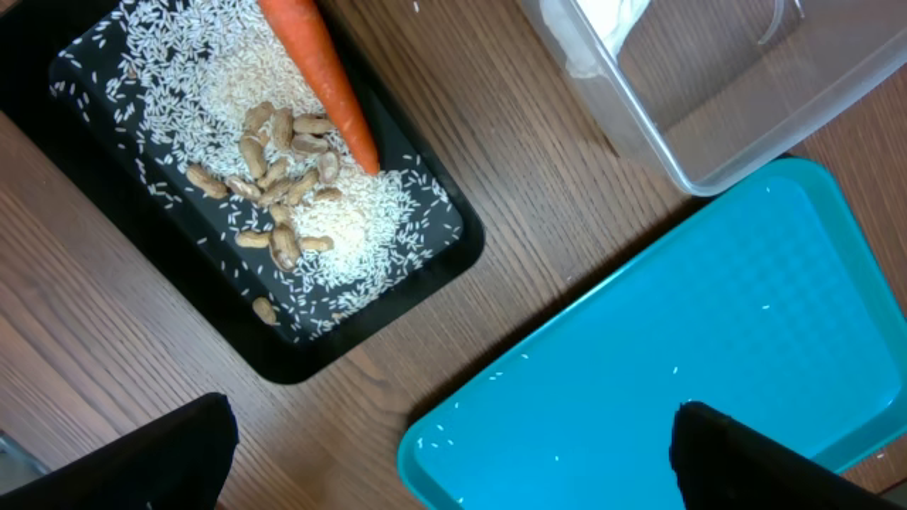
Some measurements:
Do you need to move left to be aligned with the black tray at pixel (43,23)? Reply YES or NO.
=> YES
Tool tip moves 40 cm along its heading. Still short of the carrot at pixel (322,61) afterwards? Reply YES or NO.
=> NO
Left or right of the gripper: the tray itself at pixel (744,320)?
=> right
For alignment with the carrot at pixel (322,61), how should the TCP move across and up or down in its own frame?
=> Shift 8.1 cm left and 5.6 cm up.
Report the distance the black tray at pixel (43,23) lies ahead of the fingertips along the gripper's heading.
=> Something like 23.4 cm.
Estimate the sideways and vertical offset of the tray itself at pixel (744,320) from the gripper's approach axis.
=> Go 24.6 cm right and 14.7 cm down.
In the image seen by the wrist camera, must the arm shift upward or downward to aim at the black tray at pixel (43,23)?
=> Up, in the image.
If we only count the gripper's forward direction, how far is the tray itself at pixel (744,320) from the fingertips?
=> Roughly 25.3 cm ahead of the tips.
